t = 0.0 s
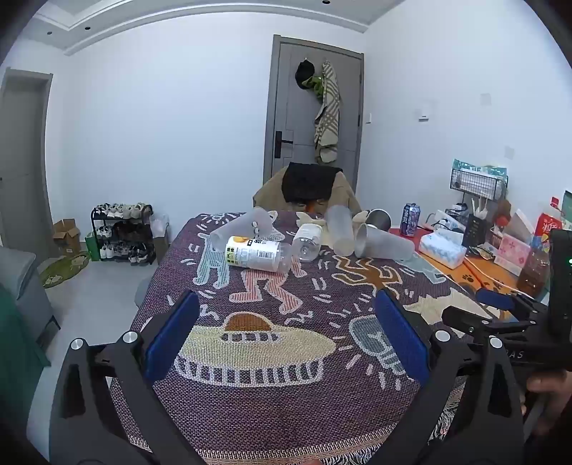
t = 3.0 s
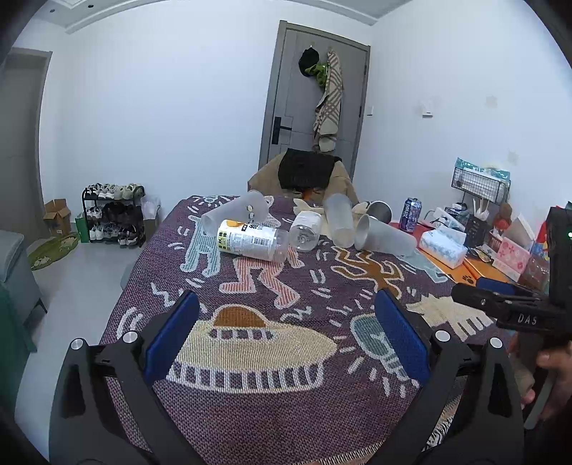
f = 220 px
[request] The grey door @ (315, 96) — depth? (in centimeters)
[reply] Around 164 centimeters.
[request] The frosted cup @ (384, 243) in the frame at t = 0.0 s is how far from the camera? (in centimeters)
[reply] The depth is 50 centimeters.
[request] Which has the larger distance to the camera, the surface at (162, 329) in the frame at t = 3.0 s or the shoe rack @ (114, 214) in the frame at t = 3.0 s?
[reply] The shoe rack @ (114, 214) in the frame at t = 3.0 s is further away.
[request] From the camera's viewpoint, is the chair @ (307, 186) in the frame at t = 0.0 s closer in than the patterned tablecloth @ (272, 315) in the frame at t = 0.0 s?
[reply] no
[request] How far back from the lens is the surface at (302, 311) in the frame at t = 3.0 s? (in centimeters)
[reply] 30 centimeters from the camera.
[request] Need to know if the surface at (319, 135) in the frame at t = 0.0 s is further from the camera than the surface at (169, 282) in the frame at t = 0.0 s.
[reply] yes
